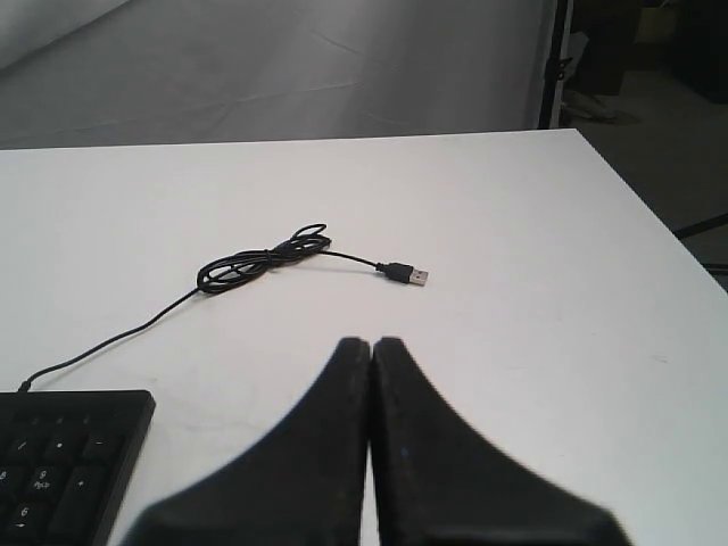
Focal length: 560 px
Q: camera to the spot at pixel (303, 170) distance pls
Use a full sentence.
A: The spot at pixel (303, 170) is at a depth of 60.5 cm.
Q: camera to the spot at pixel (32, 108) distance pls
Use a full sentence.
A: The spot at pixel (32, 108) is at a depth of 107.7 cm.
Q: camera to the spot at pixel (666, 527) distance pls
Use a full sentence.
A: The spot at pixel (666, 527) is at a depth of 27.6 cm.
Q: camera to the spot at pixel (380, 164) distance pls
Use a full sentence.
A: The spot at pixel (380, 164) is at a depth of 61.6 cm.
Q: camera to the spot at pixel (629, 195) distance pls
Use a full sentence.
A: The spot at pixel (629, 195) is at a depth of 55.1 cm.
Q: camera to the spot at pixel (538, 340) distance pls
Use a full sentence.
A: The spot at pixel (538, 340) is at a depth of 38.4 cm.
